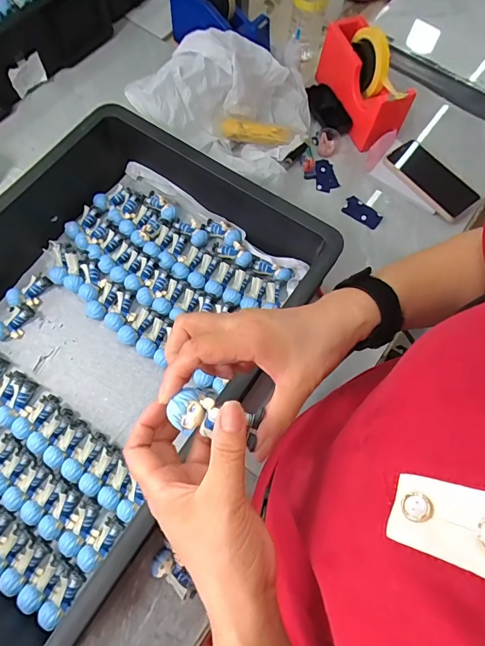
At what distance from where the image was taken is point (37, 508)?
0.450 metres

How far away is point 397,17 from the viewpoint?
2.012 feet

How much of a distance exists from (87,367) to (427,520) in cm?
45.8

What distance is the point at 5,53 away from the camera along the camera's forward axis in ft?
2.060

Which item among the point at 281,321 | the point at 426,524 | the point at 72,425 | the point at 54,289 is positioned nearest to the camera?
the point at 426,524

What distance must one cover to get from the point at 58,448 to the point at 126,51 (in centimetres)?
71.5

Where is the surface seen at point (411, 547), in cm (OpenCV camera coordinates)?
(7.2, 9.5, 16.4)

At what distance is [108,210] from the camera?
1.985ft

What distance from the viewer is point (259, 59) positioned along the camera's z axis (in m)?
0.575

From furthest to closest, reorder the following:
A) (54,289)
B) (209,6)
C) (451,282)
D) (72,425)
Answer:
(209,6)
(54,289)
(72,425)
(451,282)

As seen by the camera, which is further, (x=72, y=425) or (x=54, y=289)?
(x=54, y=289)

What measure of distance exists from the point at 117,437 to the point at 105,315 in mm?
165

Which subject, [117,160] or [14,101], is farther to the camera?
[14,101]

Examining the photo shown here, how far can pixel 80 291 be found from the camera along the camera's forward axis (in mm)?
544

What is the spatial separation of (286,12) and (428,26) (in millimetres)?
255

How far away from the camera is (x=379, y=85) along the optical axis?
0.564m

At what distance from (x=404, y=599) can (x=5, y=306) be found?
0.583 meters

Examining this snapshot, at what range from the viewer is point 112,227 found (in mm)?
590

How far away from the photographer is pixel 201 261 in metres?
0.577

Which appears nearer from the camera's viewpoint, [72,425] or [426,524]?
[426,524]

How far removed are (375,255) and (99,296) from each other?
0.418 metres

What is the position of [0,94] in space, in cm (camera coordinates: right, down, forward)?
(-41.0, -38.8, 65.3)

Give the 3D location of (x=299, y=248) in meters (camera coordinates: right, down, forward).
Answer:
(0.079, -0.103, 0.529)
